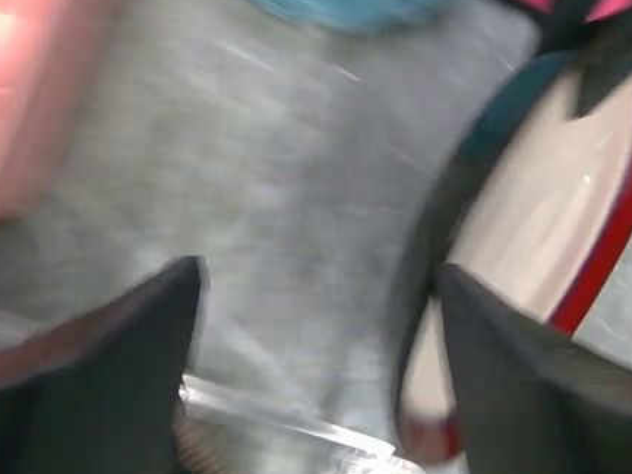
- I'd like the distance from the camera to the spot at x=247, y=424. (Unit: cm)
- The spot at x=247, y=424 lies at roughly 31.7 centimetres from the camera.
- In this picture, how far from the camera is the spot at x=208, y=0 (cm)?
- The spot at x=208, y=0 has a depth from the camera of 33.5 centimetres.
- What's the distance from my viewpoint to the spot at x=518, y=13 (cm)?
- The spot at x=518, y=13 lies at roughly 35.5 centimetres from the camera.
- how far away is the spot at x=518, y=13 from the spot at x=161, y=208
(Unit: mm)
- As the crow flies, the spot at x=161, y=208 to the spot at x=518, y=13 is 253 millimetres.
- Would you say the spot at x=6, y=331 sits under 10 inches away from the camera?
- nope
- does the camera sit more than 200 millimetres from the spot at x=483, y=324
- nope
